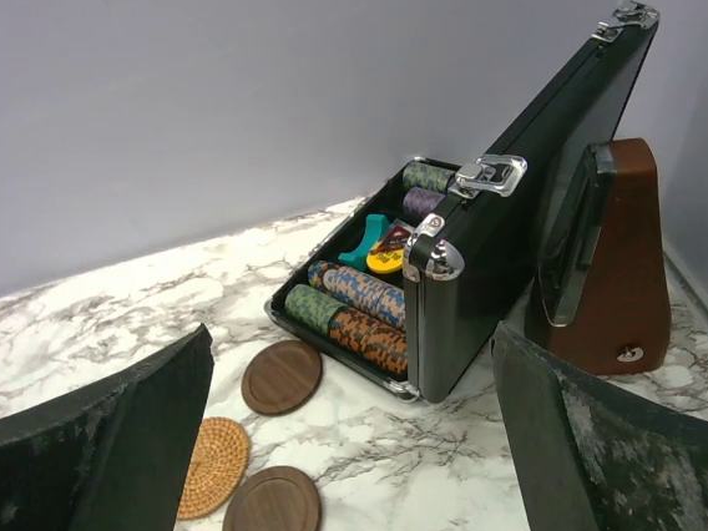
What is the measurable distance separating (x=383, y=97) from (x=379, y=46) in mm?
62

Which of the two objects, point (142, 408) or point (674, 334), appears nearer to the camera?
point (142, 408)

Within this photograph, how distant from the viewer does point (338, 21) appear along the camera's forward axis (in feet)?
1.80

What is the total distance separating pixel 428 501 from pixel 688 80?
449mm

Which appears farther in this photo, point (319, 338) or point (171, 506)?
point (319, 338)

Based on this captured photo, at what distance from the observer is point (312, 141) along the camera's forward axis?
2.138 ft

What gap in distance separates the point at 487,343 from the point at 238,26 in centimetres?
43.2

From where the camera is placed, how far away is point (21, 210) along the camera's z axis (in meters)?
0.69

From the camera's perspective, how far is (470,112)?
635mm

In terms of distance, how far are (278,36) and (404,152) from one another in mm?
216

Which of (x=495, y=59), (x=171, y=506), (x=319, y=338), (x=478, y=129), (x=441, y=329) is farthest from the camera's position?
(x=478, y=129)

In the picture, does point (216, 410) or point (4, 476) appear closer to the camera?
point (4, 476)

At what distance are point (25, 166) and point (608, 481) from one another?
2.488 ft

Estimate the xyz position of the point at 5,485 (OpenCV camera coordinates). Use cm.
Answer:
(-4.8, 3.0, 6.7)

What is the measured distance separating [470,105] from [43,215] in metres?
0.61

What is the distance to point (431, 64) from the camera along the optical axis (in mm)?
589

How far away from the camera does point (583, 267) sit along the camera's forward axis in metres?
0.34

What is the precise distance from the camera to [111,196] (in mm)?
690

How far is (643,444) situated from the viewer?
6.7cm

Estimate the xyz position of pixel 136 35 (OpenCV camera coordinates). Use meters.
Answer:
(-0.239, -0.252, 0.548)

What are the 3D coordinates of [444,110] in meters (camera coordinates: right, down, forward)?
(0.116, -0.199, 0.630)

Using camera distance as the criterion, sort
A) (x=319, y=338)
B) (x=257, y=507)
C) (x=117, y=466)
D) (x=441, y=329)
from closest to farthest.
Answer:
(x=117, y=466), (x=441, y=329), (x=257, y=507), (x=319, y=338)

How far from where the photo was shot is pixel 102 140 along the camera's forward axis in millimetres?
631
